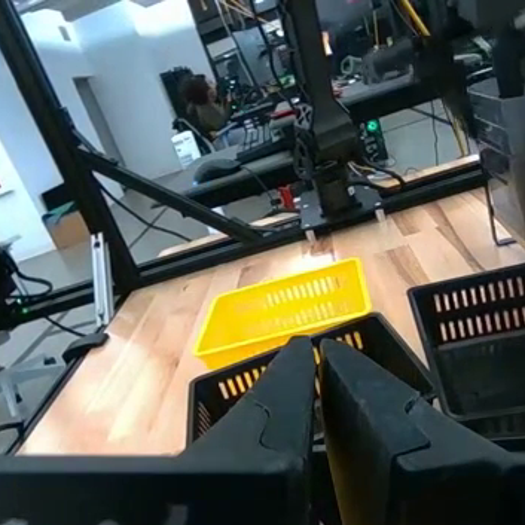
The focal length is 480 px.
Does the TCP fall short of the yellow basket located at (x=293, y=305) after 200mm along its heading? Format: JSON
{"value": true}
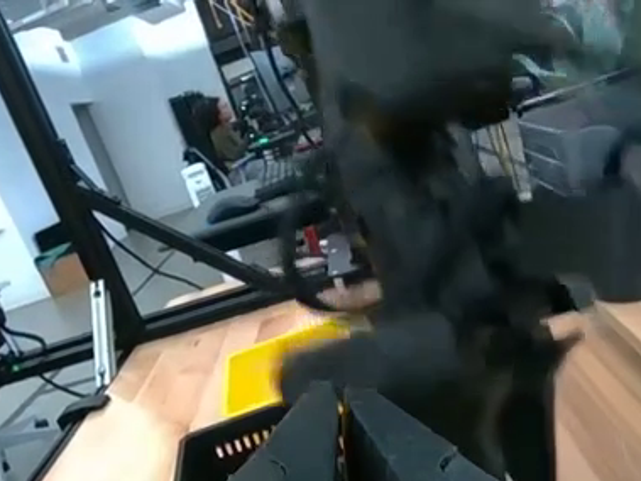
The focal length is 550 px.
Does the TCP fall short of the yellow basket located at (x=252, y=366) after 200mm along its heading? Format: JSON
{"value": true}
